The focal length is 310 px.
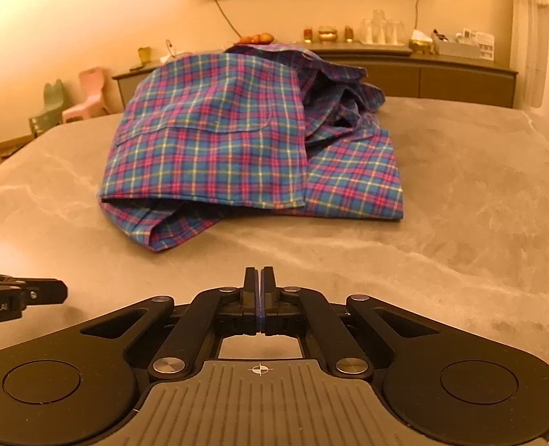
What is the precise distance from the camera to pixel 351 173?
27.6 cm

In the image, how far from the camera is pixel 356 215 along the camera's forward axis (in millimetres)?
264

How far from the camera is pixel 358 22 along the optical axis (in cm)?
149.9

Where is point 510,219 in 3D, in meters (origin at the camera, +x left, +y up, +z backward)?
(-0.231, 0.002, -0.240)

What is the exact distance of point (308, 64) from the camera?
334 millimetres

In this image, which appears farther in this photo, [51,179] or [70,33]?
[70,33]

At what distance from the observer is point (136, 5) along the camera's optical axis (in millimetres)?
1556

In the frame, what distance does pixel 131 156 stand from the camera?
265mm

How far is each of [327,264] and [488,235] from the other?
0.499ft

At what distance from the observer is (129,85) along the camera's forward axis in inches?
62.82

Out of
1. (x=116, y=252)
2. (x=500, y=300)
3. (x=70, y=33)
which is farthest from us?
(x=70, y=33)

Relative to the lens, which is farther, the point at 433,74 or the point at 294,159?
the point at 433,74

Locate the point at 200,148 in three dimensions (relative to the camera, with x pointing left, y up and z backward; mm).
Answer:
(66, 67, -266)

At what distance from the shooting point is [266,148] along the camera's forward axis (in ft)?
0.927

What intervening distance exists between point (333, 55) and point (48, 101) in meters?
2.328

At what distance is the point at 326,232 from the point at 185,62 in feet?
0.766

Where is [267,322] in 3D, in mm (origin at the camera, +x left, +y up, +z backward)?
(2, -30, -92)

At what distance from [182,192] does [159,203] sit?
36mm

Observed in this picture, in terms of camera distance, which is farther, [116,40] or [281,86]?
[116,40]

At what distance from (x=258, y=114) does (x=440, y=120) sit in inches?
12.98

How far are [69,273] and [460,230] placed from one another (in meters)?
0.356

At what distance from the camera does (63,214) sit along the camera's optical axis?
1.063 feet

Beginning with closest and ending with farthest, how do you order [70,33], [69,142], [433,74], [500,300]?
[500,300], [69,142], [433,74], [70,33]
